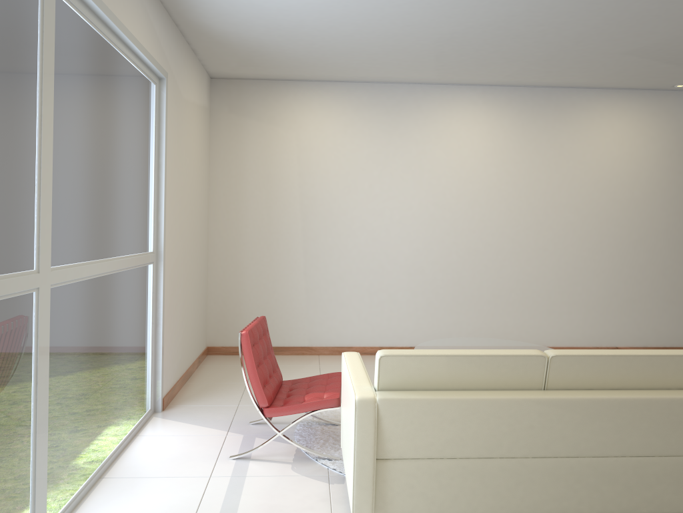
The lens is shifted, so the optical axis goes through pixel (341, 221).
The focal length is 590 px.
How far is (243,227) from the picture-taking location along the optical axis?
6.83m

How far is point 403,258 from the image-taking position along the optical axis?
693 centimetres

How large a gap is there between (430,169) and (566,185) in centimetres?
165

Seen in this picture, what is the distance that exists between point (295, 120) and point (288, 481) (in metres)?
4.37

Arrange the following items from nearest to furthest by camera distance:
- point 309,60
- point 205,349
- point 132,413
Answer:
point 132,413 → point 309,60 → point 205,349

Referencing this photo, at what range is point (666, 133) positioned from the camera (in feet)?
23.4

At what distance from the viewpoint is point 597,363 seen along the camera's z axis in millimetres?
2708

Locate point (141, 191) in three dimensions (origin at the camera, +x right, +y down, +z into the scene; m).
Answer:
(-1.45, -0.22, 4.27)

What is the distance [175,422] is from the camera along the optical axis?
4.45 metres

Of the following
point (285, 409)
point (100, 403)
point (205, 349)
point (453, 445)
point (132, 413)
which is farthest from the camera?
point (205, 349)

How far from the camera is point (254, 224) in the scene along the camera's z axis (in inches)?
269

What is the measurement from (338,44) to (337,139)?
154 cm

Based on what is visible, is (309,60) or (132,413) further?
(309,60)

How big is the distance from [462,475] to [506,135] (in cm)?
505

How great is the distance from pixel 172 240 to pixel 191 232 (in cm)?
80

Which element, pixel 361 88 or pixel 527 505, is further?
pixel 361 88

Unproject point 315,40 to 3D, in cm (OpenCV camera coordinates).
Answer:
(-24, -166, 542)

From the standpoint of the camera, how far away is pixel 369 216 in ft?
22.7

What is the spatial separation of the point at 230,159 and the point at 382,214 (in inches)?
73.8

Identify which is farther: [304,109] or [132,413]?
[304,109]

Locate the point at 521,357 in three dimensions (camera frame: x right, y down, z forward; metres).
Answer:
(0.82, 0.62, 2.68)

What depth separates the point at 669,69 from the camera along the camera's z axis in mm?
6234

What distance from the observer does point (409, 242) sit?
6.93 metres
